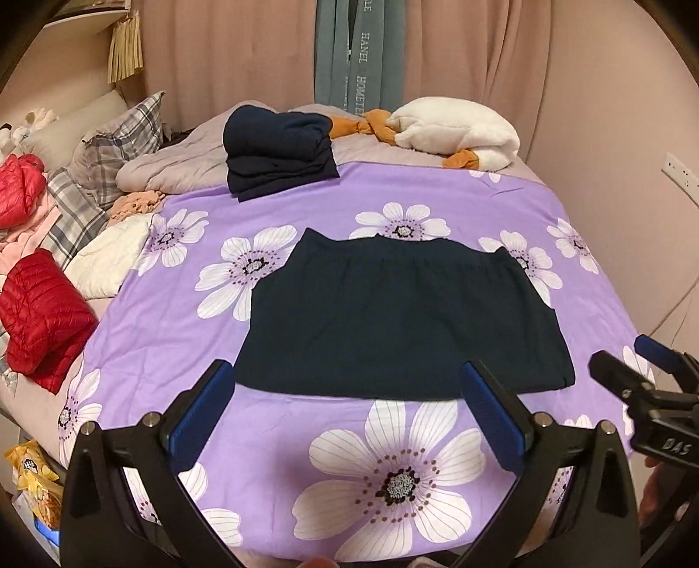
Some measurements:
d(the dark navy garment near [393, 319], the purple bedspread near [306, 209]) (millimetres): 387
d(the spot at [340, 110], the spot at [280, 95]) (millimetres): 338
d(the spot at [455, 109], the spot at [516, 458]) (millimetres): 973
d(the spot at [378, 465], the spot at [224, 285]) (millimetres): 408
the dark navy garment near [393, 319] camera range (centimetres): 40
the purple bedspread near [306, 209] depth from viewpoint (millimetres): 648
